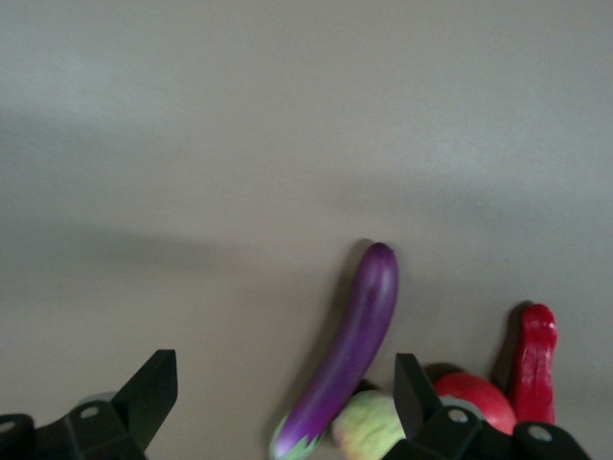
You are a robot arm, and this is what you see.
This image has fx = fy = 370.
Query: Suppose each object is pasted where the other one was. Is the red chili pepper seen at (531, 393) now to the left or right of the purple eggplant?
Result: left
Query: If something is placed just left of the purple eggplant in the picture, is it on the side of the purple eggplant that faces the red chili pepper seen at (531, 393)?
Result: no
